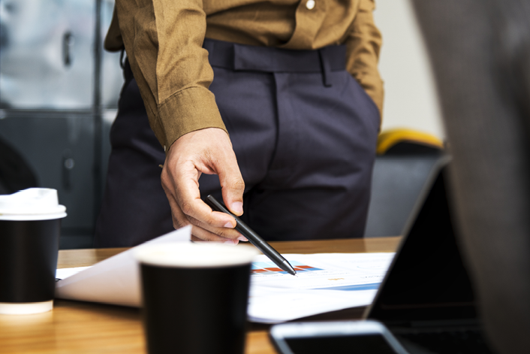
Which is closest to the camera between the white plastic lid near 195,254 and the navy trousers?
The white plastic lid.
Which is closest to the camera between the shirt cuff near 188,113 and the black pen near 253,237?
The black pen.
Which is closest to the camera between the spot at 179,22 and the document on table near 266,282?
The document on table near 266,282.
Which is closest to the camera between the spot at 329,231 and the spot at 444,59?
The spot at 444,59.
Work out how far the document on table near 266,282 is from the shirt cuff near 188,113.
29.5 cm.
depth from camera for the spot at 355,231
135.8 cm.
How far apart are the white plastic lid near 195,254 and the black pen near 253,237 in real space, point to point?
31.4 cm.
